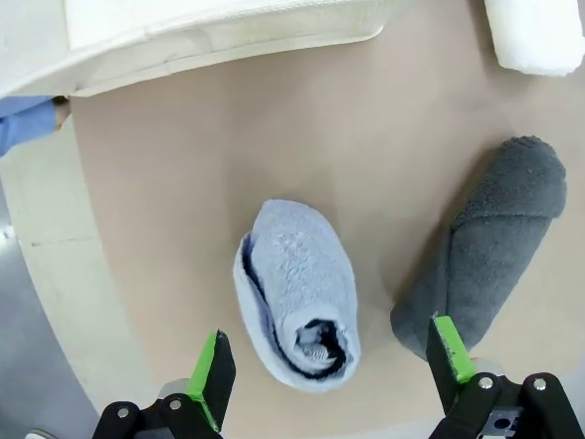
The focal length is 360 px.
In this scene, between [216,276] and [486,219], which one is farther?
[216,276]

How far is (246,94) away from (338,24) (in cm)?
10.7

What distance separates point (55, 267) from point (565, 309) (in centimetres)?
167.2

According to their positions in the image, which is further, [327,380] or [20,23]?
[20,23]

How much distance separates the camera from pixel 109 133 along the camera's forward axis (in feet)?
0.943

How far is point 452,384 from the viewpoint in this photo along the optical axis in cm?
10.0

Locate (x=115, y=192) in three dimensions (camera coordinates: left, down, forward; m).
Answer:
(0.163, -0.026, 0.305)

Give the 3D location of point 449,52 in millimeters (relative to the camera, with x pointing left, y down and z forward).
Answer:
(-133, -143, 265)

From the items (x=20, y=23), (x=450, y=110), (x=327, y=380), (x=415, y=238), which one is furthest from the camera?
(x=415, y=238)

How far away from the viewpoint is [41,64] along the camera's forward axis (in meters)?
0.218

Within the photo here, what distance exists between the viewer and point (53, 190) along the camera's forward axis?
120.2 cm

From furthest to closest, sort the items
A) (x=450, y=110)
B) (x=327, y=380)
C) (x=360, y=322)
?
(x=360, y=322)
(x=450, y=110)
(x=327, y=380)

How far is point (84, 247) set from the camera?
1.273 m

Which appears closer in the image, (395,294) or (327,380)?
(327,380)

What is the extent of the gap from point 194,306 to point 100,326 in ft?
4.432

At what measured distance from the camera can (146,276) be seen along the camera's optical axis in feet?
1.089

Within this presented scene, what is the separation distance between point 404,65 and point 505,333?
0.321 meters

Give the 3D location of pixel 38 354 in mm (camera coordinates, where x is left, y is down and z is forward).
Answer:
(1390, 726, 1520)

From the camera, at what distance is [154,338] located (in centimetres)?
35.6

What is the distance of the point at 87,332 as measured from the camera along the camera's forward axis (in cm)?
141.7

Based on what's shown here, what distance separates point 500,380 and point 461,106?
255 mm

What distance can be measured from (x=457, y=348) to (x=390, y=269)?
0.223m

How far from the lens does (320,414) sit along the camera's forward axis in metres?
0.396
